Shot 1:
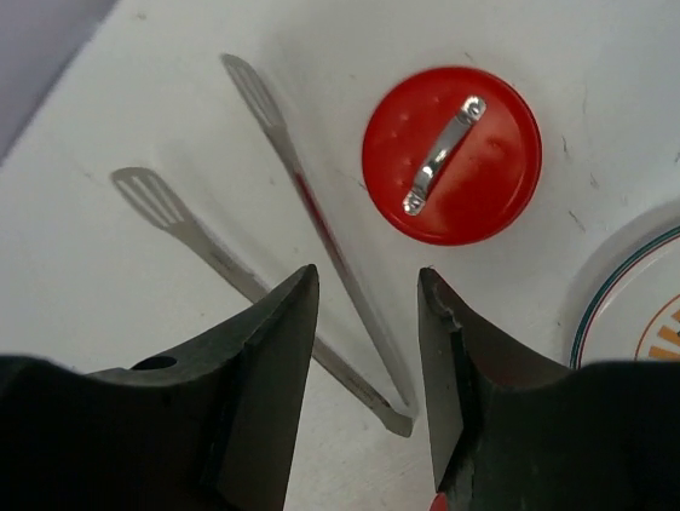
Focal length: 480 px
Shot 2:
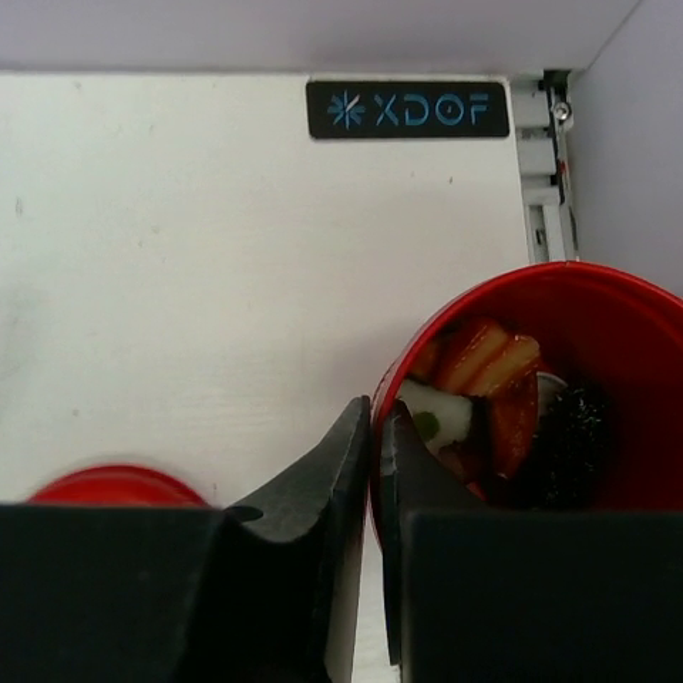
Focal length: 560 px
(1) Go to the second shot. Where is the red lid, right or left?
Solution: Left
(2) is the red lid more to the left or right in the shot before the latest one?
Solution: Right
